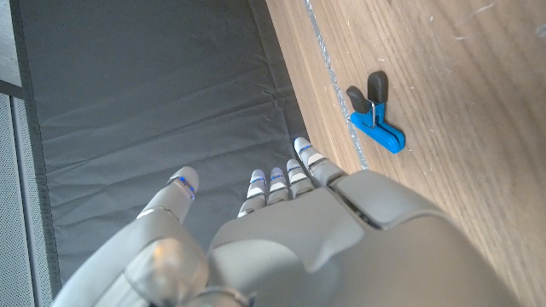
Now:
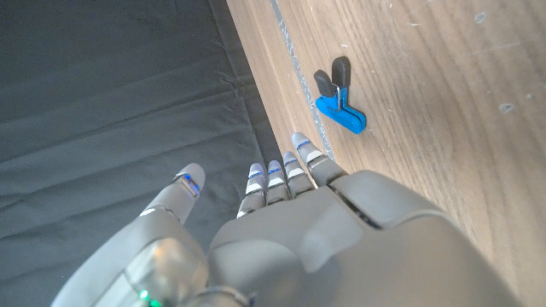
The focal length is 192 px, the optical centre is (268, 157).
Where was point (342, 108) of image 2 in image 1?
[378, 125]
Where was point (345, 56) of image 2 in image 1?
[382, 71]
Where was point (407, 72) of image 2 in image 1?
[451, 89]
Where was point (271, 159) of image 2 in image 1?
hidden
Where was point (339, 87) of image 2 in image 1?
[374, 103]
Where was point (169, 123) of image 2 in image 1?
[214, 131]
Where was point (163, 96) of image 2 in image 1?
[211, 107]
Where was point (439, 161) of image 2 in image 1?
[494, 195]
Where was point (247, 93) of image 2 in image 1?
[286, 103]
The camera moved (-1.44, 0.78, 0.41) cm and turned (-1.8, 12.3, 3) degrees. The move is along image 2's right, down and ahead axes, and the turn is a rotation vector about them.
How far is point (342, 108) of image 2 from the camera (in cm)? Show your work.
In image 1: (378, 125)
Lens distortion: small
Without the rotation = (378, 125) rotated by (1.8, -12.3, -3) degrees = (327, 118)
Disparity in x = 327 − 342 = -15 px
Pixels from centre = 327 − 268 = 59 px
Depth = (focal length × move right − pixels from centre × move ahead) ÷ disparity = (192 × (-1.44) − 59 × 0.41) ÷ (-15) = (-276.48 − 24.19) ÷ (-15) = -300.67 ÷ (-15) = 20.0 cm
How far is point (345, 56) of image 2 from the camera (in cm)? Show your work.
In image 1: (382, 71)
Lens distortion: small, but non-square pixels can throw off triangulation
Depth by eye ≈ 19.2 cm
